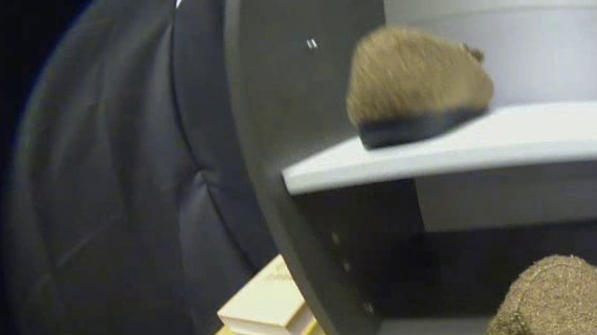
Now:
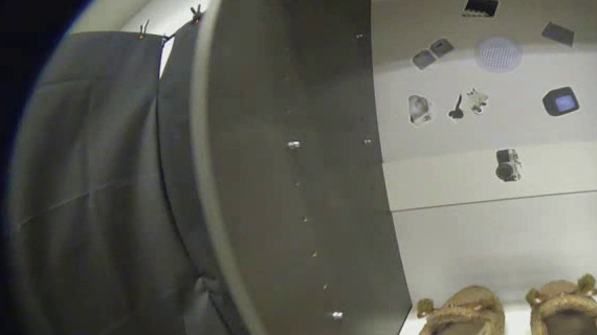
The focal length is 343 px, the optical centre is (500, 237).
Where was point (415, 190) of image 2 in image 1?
[412, 9]
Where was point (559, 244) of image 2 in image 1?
[555, 48]
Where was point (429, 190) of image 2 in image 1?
[426, 7]
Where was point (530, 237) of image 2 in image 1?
[526, 49]
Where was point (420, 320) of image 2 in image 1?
hidden
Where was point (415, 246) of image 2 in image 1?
hidden
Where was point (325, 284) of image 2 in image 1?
[311, 34]
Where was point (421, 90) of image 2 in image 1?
out of view
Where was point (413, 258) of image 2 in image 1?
hidden
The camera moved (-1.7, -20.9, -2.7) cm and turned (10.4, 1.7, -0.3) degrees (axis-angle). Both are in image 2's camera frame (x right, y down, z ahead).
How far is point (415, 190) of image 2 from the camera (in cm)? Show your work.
In image 1: (412, 9)
Lens distortion: too large to triangulate
Depth ≈ 44.0 cm
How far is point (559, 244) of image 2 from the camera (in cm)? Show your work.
In image 1: (555, 48)
Lens distortion: too large to triangulate
Depth ≈ 46.5 cm
